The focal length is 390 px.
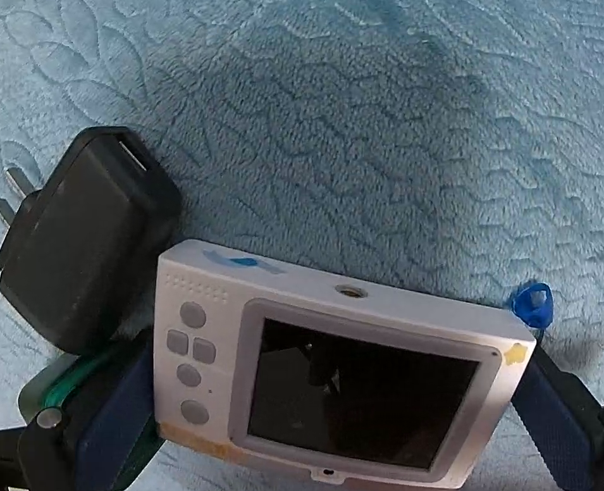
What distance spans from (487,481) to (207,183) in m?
0.12

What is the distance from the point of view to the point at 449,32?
68mm

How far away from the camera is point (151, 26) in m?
0.07

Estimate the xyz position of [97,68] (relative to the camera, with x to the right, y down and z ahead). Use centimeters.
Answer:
(-4.9, -4.0, 7.6)

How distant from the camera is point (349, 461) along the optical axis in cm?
7.9

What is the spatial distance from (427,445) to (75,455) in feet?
0.23

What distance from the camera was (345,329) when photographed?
71 millimetres

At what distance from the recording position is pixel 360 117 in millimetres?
75

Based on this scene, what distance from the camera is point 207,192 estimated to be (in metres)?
0.08

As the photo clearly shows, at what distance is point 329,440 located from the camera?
78mm

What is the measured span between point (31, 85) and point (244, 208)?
6.8 cm

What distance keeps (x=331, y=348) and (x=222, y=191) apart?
39 mm

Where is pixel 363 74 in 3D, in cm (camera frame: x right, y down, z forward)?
(1.2, -3.4, 7.2)

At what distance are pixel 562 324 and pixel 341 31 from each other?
89 mm

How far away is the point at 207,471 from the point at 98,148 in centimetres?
9.7

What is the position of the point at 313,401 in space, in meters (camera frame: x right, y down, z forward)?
(0.002, 0.032, 0.076)

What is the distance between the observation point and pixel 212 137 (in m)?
0.08

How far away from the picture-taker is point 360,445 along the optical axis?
0.08 m
